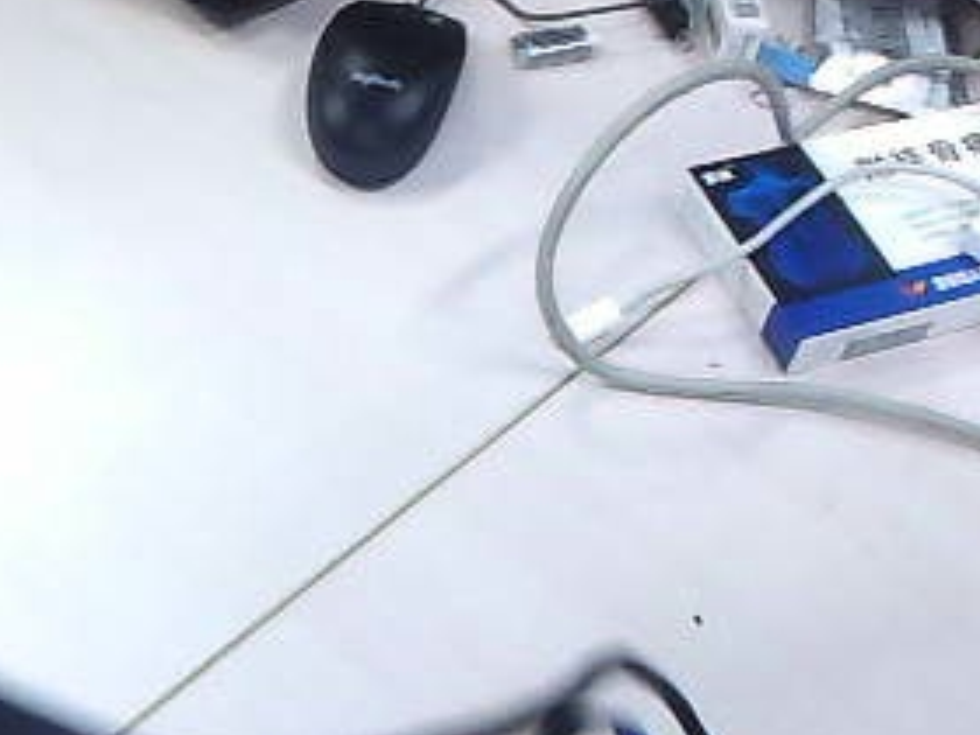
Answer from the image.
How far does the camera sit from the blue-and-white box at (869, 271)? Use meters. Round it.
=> I'd say 0.62 m.
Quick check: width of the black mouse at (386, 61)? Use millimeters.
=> It's about 56 mm across.
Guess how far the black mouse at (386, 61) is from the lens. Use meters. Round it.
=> It's roughly 0.65 m from the lens.
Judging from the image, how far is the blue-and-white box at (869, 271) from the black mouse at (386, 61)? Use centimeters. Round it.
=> ~21 cm
